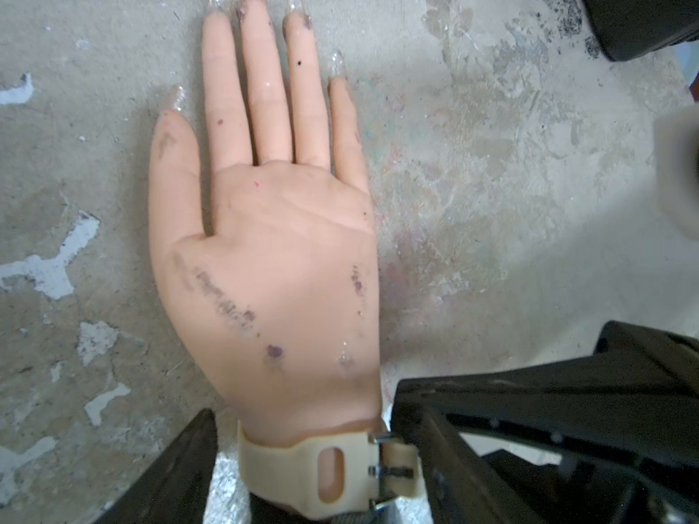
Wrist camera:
Fingertips to the watch located at [290, 465], what's the distance? Use centimetres.
1.4 centimetres
